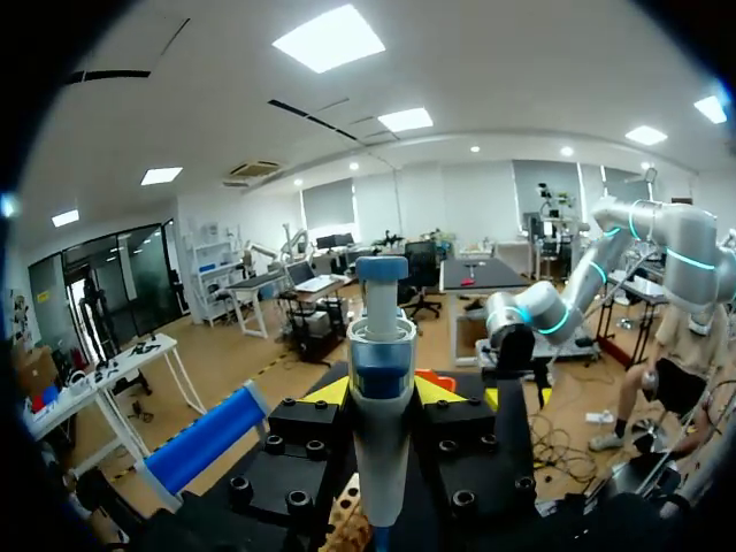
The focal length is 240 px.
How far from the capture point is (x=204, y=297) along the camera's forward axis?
3.593 metres

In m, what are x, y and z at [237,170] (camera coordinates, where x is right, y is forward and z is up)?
(-2.383, 3.257, 1.954)

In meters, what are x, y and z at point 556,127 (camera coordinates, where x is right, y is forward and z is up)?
(2.521, 2.223, 2.289)

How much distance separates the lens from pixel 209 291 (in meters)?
3.638

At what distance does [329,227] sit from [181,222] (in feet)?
11.763

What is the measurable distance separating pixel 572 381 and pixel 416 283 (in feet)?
7.085

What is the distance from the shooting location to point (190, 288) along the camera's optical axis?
12.170 feet

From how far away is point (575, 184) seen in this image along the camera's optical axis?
12.129 feet

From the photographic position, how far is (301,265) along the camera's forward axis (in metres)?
2.468

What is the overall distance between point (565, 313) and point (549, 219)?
5.914 feet

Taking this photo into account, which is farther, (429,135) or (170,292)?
(170,292)

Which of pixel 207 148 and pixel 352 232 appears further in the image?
pixel 352 232

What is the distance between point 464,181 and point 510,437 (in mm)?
5102

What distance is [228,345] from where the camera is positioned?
286.8cm

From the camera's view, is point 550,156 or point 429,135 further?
point 550,156

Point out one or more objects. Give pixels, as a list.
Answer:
- pipette (380, 334)

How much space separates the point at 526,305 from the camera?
0.525 meters

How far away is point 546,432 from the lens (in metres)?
1.060
